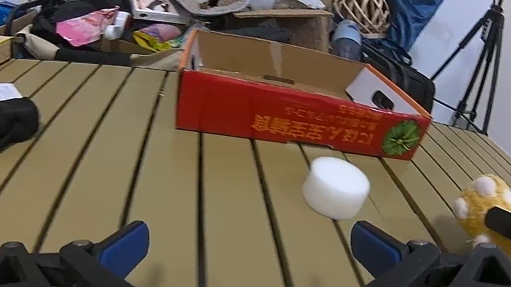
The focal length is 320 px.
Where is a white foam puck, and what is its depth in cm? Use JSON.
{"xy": [336, 188], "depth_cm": 27.4}
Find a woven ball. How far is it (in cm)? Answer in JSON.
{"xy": [360, 2], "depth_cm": 91.5}
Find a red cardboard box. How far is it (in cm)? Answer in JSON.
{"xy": [254, 88], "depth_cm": 33.8}
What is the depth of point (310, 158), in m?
0.37
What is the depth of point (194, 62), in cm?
47.2
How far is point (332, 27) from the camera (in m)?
0.79
